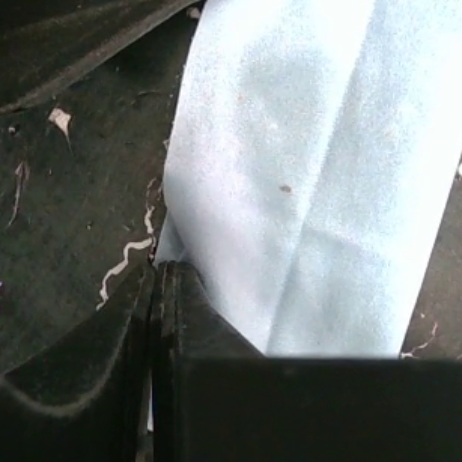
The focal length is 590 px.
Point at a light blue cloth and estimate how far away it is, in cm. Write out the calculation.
Location: (336, 71)
Edges: (186, 72), (453, 170)
Size in the image = √((453 − 186)² + (170 − 72)²) = 284 px
Real size ≈ 6.6 cm
Depth = focal length × real size / size in the image = 590 × 6.6 / 284 = 13.7 cm
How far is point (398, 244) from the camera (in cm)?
14.0
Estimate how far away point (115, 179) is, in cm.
15.2
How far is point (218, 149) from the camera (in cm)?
14.4
